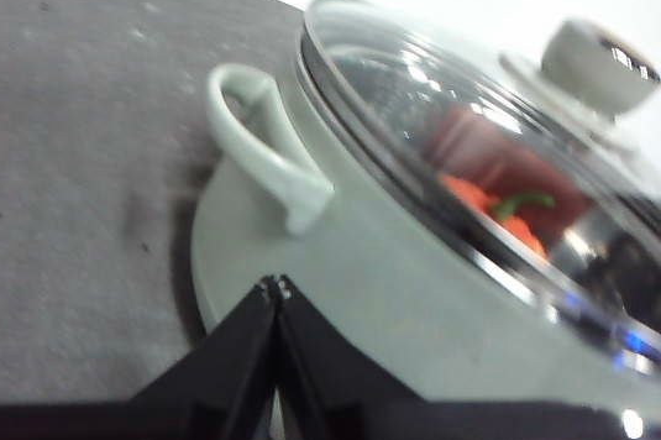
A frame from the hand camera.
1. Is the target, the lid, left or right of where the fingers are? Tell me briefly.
Right!
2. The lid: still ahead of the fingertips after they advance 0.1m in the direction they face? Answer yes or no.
yes
